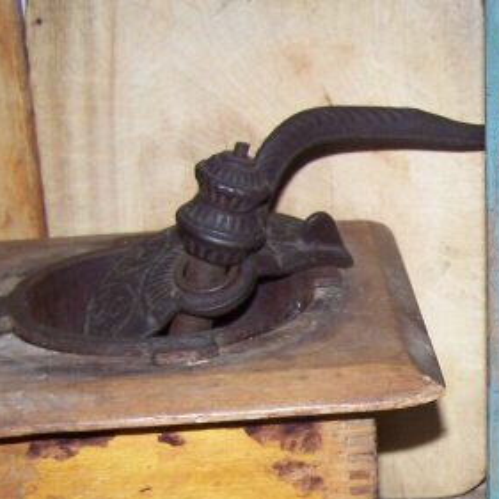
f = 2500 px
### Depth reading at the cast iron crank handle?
83.9 centimetres

